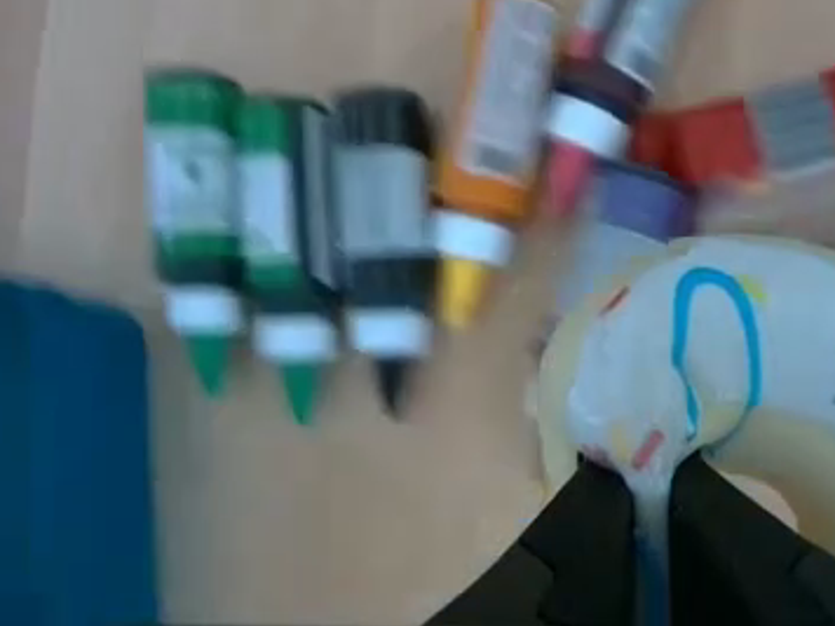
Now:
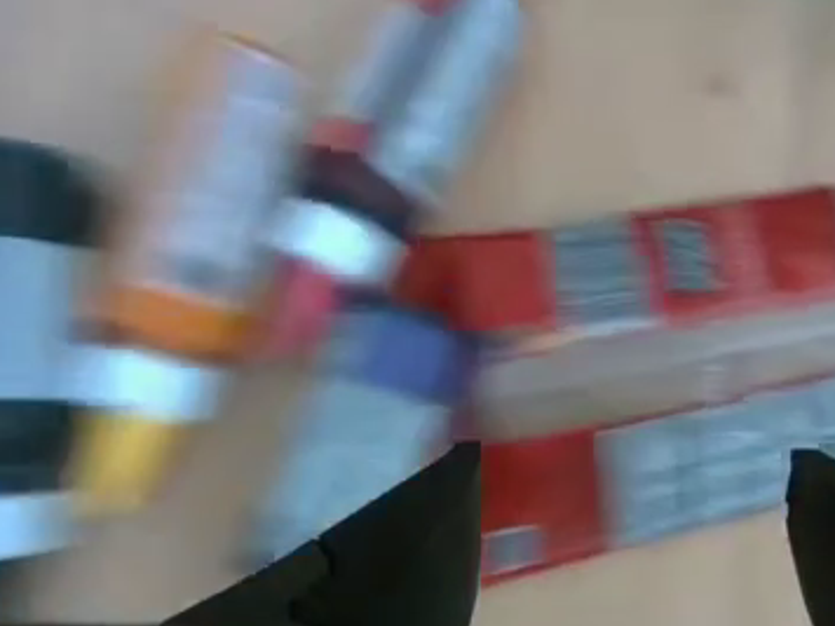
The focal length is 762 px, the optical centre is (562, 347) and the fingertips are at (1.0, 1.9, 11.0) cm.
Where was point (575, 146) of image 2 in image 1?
[774, 20]
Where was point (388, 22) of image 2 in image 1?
out of view
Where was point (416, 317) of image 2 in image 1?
[644, 177]
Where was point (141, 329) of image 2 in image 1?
[465, 204]
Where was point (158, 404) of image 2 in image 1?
[479, 253]
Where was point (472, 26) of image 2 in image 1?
out of view
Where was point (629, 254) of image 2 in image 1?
[822, 107]
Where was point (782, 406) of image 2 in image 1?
out of view
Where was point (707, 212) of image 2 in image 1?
out of view
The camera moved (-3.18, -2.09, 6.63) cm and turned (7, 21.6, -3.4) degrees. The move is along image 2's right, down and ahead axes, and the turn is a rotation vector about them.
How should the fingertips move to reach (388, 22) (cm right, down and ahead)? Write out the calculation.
Same point in image 1: out of view, so can't triangulate
Depth by eye: about 20.1 cm
Right of the camera = (x - centre x) * depth / focal length = (388 - 562) * 20.1 / 762 = -4.6 cm
Down from the camera = (y - centre y) * depth / focal length = (22 - 347) * 20.1 / 762 = -8.6 cm
From the fingertips = (right, down, depth) - fingertips = (-4.6, -8.6, 20.1) - (1.0, 1.9, 11.0) = (-5.6, -10.5, 9.1) cm
Between the fingers? no
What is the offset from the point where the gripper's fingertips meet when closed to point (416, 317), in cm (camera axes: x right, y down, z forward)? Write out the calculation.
Same point in image 1: (644, 177)
Lens distortion: small
Corrected for the turn = (644, 177) rotated by (-7, -21.6, 3.4) degrees = (360, 267)
Disparity in x = 360 - 416 = -56 px
Pixels from centre = 360 - 562 = -202 px
Depth = (focal length * move right - pixels from centre * move ahead) / disparity = (762 * (-3.18) - (-202) * 6.63) / (-56) = (-2423.16 - (-1339.26)) / (-56) = -1083.9 / (-56) = 19.4 cm
Right of the camera = (x - centre x) * depth / focal length = (416 - 562) * 19.4 / 762 = -3.7 cm
Down from the camera = (y - centre y) * depth / focal length = (317 - 347) * 19.4 / 762 = -0.8 cm
From the fingertips = (right, down, depth) - fingertips = (-3.7, -0.8, 19.4) - (1.0, 1.9, 11.0) = (-4.7, -2.7, 8.4) cm
Between the fingers? no
